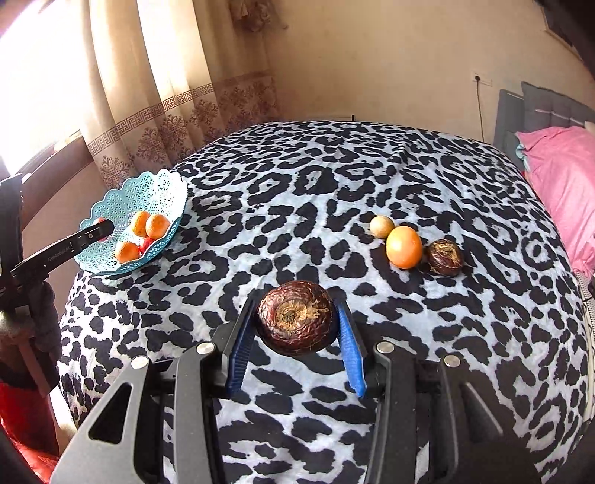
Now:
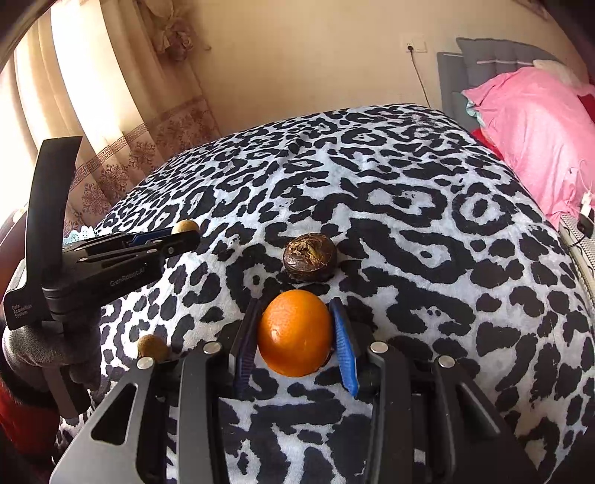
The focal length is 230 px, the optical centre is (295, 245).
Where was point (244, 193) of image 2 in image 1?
[369, 186]
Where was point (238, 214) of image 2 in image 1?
[368, 204]
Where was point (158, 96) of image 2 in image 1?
[228, 60]
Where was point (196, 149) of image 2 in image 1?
[285, 124]
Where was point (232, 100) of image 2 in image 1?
[297, 83]
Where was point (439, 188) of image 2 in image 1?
[513, 228]
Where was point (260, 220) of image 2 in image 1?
[393, 216]
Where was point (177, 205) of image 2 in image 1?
[289, 176]
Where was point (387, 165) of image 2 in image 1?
[480, 199]
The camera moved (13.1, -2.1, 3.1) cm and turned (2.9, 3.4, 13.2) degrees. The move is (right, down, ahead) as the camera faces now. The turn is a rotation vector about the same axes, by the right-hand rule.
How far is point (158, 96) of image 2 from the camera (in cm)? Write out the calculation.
Match in image 1: (228, 60)
Lens distortion: too large to triangulate
Depth by eye ≈ 93.7 cm
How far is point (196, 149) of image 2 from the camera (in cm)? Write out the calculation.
Match in image 1: (285, 124)
Lens distortion: too large to triangulate
Depth by eye ≈ 51.3 cm
